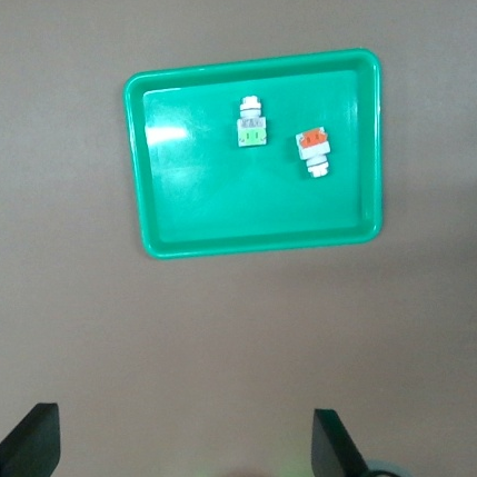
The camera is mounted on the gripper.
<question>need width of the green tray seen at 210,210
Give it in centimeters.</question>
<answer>About 33.7 centimeters.</answer>
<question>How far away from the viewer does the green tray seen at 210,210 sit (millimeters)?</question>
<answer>Maybe 626 millimeters.</answer>
